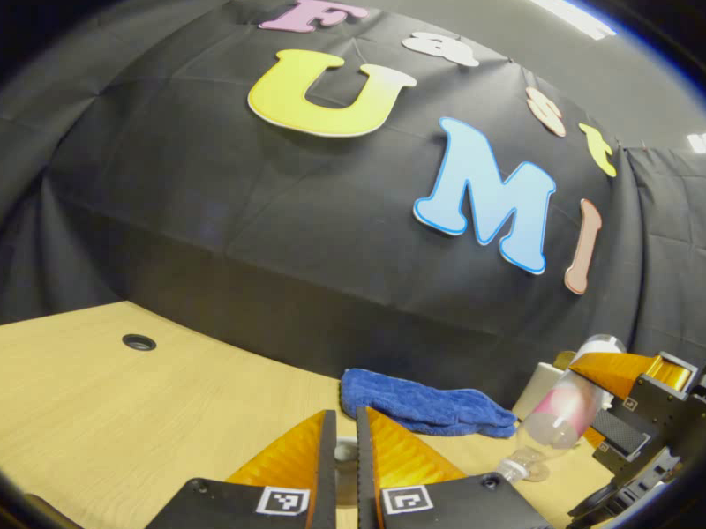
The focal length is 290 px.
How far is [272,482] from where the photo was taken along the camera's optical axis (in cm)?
6.3

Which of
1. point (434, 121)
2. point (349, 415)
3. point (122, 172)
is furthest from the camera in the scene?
point (434, 121)

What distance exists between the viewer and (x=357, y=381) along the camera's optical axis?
0.462 m

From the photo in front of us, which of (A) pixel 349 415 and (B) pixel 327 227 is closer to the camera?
(A) pixel 349 415

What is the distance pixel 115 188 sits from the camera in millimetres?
432

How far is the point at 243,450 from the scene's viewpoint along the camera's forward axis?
0.203 metres

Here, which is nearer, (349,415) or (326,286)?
(349,415)

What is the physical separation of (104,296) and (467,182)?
0.853 metres

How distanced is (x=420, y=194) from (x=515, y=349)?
46.4 centimetres

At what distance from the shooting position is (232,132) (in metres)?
0.472

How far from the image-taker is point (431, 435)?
0.354 m

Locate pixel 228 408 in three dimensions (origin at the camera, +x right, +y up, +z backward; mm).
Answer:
(-150, -195, -273)

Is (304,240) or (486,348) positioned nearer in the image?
(304,240)

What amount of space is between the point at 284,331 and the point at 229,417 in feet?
0.827

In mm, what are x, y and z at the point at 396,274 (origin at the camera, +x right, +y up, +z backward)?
(83, -21, -529)

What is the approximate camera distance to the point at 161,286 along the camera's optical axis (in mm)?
464

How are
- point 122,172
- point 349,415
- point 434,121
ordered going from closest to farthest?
point 349,415 < point 122,172 < point 434,121

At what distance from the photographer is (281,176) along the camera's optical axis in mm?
497

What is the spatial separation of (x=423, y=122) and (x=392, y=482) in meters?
0.695

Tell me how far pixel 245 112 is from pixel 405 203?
395mm

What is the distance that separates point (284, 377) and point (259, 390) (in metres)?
0.085

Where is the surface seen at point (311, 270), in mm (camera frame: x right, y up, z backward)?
(-75, -11, -503)

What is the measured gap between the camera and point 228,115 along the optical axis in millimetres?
469
